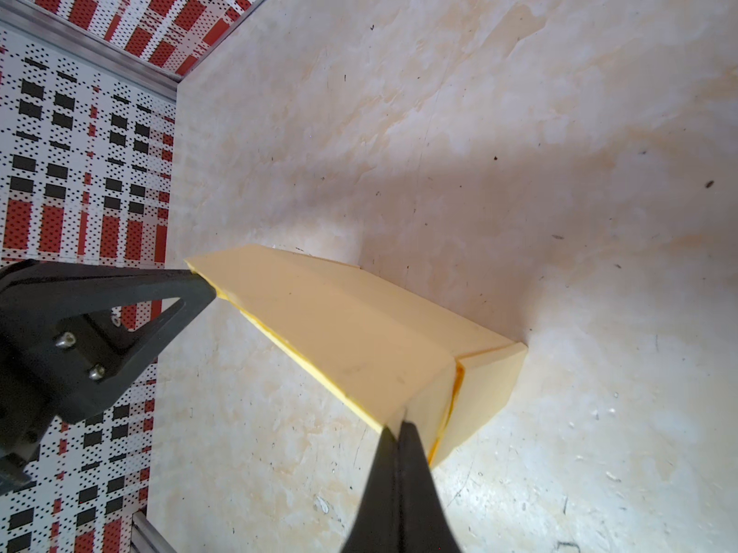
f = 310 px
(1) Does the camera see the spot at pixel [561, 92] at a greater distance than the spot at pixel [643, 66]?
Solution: Yes
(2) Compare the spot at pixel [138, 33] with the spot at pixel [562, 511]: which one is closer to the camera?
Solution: spot at pixel [562, 511]
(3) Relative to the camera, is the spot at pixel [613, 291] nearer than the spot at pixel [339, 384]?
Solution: No
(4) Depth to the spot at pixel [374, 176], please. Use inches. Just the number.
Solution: 10.9
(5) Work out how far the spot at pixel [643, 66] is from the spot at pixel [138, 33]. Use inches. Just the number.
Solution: 28.2
